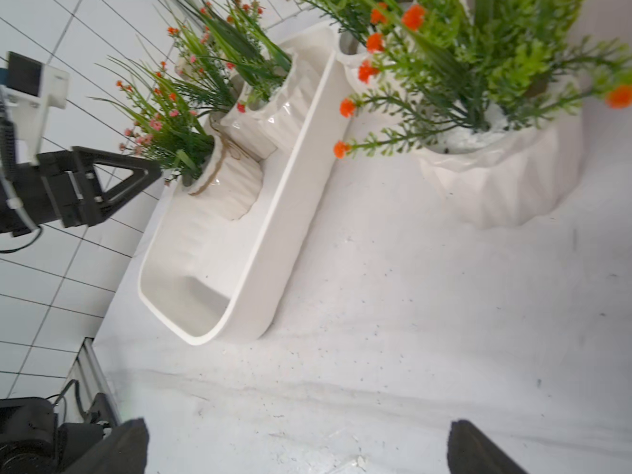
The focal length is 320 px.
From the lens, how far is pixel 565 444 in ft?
0.561

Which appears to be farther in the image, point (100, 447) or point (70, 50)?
point (70, 50)

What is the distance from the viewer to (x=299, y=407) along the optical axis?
27.7 cm

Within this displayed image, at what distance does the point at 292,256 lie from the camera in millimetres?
329

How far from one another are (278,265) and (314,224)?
2.68 inches

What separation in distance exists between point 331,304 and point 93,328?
0.659 meters

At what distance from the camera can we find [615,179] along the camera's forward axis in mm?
207

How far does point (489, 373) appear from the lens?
203 mm

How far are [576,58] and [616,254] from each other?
0.110 meters

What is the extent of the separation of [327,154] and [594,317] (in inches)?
9.75

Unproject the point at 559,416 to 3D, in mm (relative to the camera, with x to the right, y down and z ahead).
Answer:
(131, 91, 177)

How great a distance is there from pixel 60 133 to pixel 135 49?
226 millimetres

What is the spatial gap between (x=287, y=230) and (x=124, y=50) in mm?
617

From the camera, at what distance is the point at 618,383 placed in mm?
170

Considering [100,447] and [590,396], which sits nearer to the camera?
[100,447]

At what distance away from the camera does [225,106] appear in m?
0.425

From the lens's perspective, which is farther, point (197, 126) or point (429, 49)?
point (197, 126)

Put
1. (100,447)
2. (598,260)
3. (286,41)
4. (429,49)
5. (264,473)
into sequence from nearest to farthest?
1. (100,447)
2. (429,49)
3. (598,260)
4. (264,473)
5. (286,41)

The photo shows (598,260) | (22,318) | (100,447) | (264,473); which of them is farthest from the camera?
(22,318)

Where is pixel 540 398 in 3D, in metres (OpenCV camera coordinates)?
(0.126, 0.086, 0.184)

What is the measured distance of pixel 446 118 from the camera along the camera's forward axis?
194mm

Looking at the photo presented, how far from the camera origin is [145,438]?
0.088 metres

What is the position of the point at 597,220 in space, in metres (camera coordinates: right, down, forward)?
(0.168, -0.008, 0.203)
